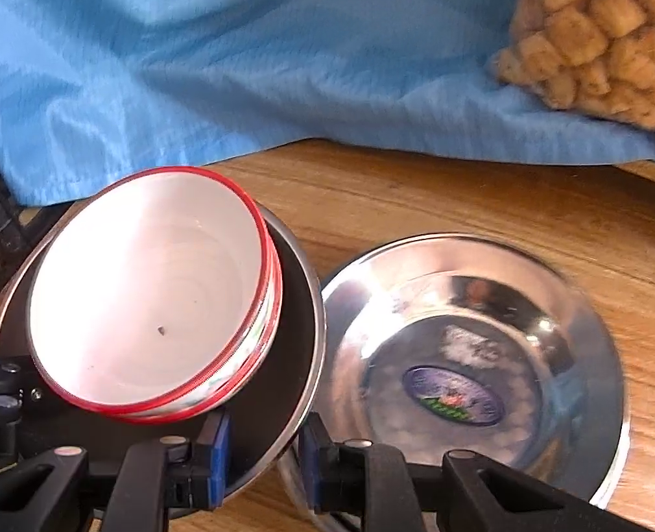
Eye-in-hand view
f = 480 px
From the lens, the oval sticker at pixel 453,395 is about 21 cm away.
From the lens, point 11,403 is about 11 cm away.
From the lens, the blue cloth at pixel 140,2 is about 26 cm away.
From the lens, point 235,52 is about 31 cm away.
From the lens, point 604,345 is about 20 cm away.
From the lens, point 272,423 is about 12 cm away.
